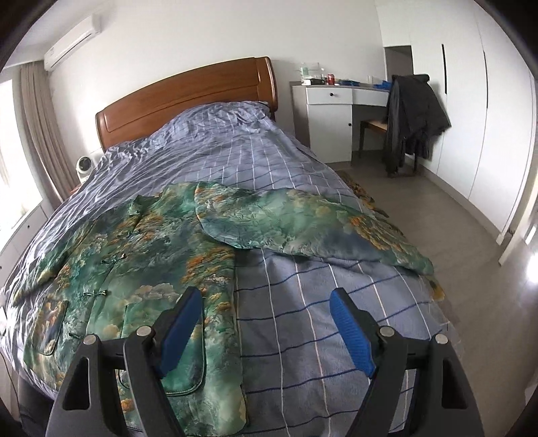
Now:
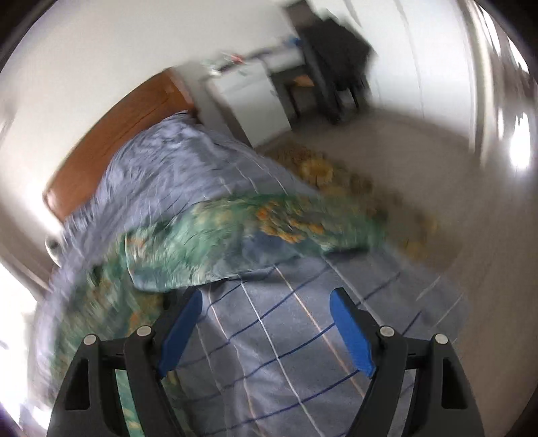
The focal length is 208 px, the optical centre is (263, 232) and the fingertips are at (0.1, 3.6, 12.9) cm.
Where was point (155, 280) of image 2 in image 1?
[238, 234]
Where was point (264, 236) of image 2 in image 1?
[359, 237]
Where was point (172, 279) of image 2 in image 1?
[261, 239]
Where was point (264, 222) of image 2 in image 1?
[357, 227]
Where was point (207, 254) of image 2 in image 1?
[306, 232]
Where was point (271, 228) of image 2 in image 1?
[364, 233]
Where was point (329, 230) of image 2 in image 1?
[405, 251]
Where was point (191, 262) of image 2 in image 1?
[287, 232]
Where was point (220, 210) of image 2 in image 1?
[317, 203]
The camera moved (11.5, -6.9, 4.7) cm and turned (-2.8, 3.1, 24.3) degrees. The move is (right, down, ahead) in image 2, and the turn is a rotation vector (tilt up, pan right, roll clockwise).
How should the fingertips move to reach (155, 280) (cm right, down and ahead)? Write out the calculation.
Match in image 1: (238, 234)
Lens distortion: too large to triangulate
Depth ≈ 29.8 cm
Right of the camera ≈ -17.6 cm
Down from the camera ≈ 7.8 cm
From the fingertips = (right, down, depth) − fingertips = (-17.6, 7.8, 29.8) − (0.1, 3.6, 12.9) = (-17.7, 4.2, 16.9) cm
Would the fingertips close on that exact spot? no
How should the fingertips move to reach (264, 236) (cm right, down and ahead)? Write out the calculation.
Match in image 1: (359, 237)
Lens distortion: too large to triangulate
Depth ≈ 25.2 cm
Right of the camera = (x − centre x) × depth ÷ focal length = (264 − 263) × 25.2 ÷ 208 = 0.1 cm
Down from the camera = (y − centre y) × depth ÷ focal length = (236 − 232) × 25.2 ÷ 208 = 0.5 cm
From the fingertips = (right, down, depth) − fingertips = (0.1, 0.5, 25.2) − (0.1, 3.6, 12.9) = (0.0, -3.1, 12.3) cm
Would the fingertips close on that exact spot? no
